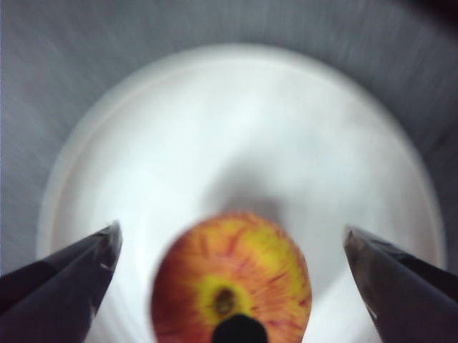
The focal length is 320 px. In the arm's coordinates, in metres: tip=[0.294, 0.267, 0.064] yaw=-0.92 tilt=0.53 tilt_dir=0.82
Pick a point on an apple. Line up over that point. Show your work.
Apple: at (232, 282)
Where the gripper would land: (234, 232)
Offset right in the picture: about 0.001 m
Offset up in the picture: about -0.016 m
Picture right, in the arm's axes = (cos(yaw), sin(yaw)) = (cos(-0.92), sin(-0.92)) = (0.606, -0.796)
Picture up, in the arm's axes = (-sin(yaw), cos(yaw)) = (0.796, 0.606)
Move = offset right * picture right + offset up * picture up = 0.001 * (0.606, -0.796) + (-0.016) * (0.796, 0.606) = (-0.012, -0.010) m
Goal = tip + move = (0.294, 0.267) + (-0.012, -0.010) = (0.282, 0.257) m
Length of the move = sqrt((-0.012)^2 + (-0.010)^2) = 0.016 m
Already lined up (within 0.02 m)? 0.016 < 0.02, so yes
